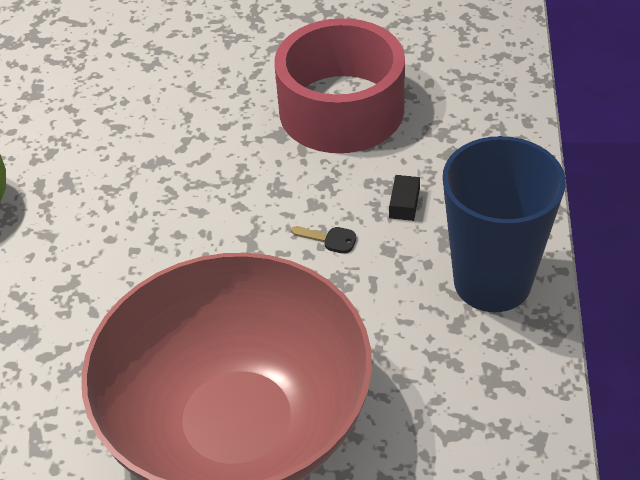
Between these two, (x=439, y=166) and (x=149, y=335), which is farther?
(x=439, y=166)

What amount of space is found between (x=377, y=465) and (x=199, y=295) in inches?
5.75

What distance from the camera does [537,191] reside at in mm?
673

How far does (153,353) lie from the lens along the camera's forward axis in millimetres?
662

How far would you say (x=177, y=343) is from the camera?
0.670m

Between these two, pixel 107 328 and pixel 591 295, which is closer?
pixel 107 328

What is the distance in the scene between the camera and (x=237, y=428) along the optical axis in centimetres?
64.4

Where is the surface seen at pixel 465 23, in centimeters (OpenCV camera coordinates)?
(11.5, -17.1, 88.7)

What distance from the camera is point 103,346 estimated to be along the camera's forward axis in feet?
2.073

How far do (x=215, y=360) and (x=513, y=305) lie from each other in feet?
0.611

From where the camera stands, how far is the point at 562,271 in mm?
715

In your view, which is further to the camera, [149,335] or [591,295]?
[591,295]

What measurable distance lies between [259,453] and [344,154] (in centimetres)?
24.9

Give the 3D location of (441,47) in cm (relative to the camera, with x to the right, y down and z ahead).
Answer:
(9.4, -14.9, 86.9)

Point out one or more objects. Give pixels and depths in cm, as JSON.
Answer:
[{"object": "block", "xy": [404, 197], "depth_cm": 74.6}]

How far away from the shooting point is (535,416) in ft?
2.117

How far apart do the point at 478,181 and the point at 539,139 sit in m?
0.134

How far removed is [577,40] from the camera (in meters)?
2.180
